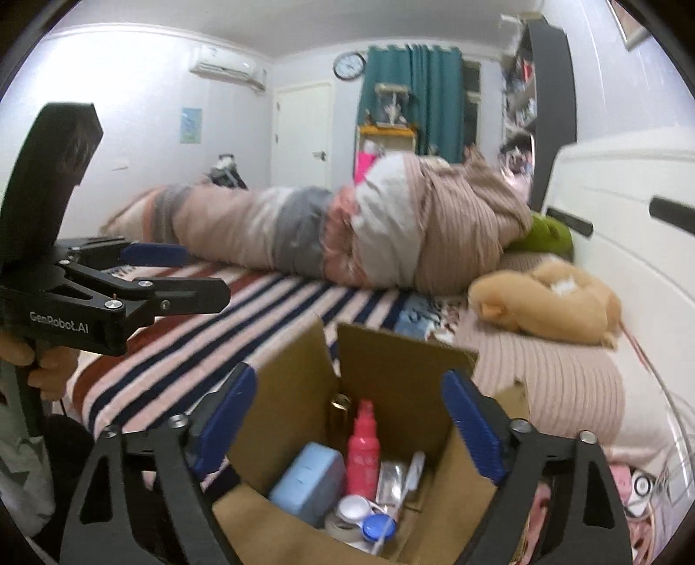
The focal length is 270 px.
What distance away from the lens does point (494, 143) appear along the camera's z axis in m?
2.222

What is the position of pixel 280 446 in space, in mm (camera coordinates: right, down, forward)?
(-58, 132, 204)

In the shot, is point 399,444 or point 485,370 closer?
point 399,444

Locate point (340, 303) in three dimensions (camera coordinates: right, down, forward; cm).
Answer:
(-1.6, 1.6, 65.5)

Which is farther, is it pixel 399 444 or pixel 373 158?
pixel 373 158

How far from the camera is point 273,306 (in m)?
0.617

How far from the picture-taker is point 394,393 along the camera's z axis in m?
0.245

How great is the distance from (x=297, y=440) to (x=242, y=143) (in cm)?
353.2

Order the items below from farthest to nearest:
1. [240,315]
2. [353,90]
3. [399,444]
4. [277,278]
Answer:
[353,90] → [277,278] → [240,315] → [399,444]

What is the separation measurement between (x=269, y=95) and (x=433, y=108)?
89.00 inches

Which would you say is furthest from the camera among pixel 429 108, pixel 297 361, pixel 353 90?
pixel 353 90

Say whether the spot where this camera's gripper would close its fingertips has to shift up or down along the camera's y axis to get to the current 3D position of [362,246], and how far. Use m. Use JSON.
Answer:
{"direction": "up", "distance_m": 0.158}

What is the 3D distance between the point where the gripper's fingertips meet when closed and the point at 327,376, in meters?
0.144

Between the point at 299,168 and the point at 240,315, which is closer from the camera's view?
the point at 240,315

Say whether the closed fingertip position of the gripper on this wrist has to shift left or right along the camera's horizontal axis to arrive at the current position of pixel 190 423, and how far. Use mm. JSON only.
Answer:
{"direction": "left", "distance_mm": 54}

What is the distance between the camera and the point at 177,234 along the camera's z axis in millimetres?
800

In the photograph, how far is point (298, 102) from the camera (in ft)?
9.338

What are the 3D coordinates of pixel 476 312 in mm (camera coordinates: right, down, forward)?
(231, 29, 437)

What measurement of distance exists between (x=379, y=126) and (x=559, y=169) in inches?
81.38

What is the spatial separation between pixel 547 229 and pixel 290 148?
11.199 feet

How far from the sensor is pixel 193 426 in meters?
0.071

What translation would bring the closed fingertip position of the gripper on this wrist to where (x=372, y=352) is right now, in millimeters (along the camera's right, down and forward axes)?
(22, 15, 110)

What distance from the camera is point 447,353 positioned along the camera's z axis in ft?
0.664

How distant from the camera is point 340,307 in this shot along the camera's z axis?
63.5cm

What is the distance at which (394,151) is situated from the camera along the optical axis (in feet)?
8.534

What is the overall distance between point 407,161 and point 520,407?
0.626 m

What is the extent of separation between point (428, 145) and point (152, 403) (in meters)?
3.019
